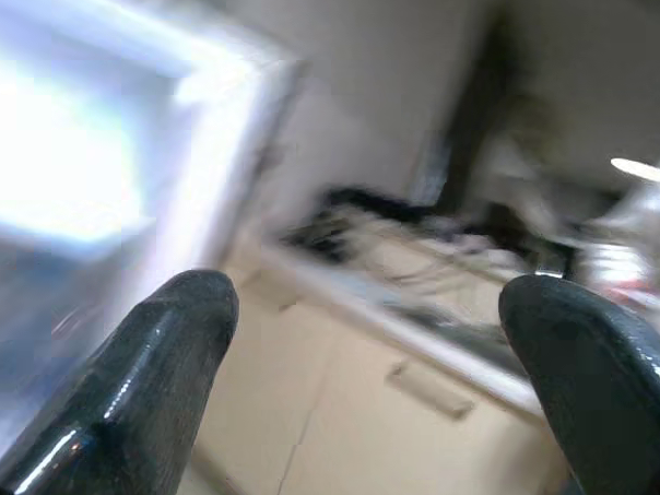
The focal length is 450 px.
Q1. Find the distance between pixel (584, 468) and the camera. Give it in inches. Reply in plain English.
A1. Maybe 3 in.

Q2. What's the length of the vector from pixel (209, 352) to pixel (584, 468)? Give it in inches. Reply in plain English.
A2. I get 3 in.

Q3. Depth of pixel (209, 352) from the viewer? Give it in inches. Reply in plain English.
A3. 3 in.

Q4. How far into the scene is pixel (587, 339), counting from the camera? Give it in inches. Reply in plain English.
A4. 3 in from the camera.

